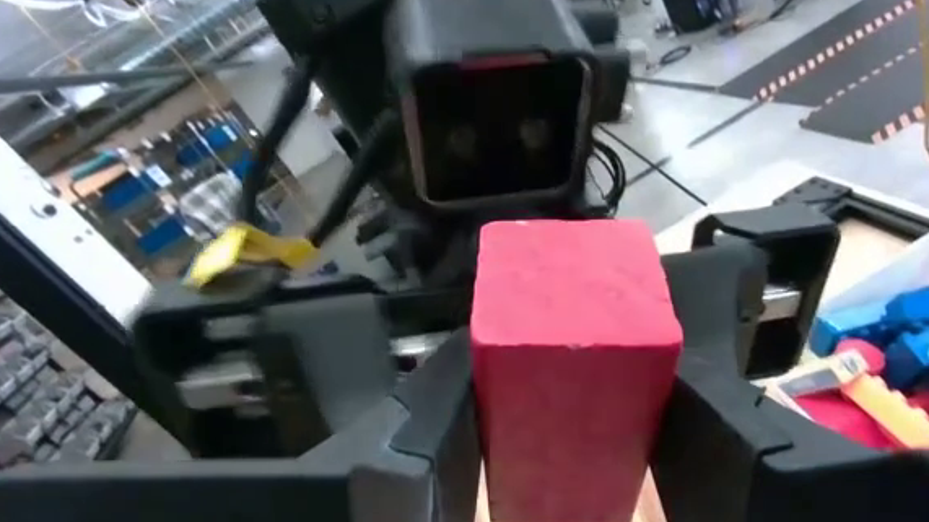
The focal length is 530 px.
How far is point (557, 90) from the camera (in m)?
0.127
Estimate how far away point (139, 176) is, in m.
4.655
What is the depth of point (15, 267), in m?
0.444
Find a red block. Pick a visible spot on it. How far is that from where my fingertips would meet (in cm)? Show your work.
Where the fingertips would meet: at (561, 352), depth ≈ 10.9 cm
Red block: at (576, 334), depth ≈ 7.6 cm
Forward = object depth - fingertip depth = 7.6 - 10.9 = -3.3 cm
Right of the fingertips ≈ -0.1 cm
Down from the fingertips ≈ -0.8 cm
Total distance = sqrt(forward^2 + right^2 + down^2) = sqrt((-3.3)^2 + (-0.1)^2 + (-0.8)^2) = 3.4 cm
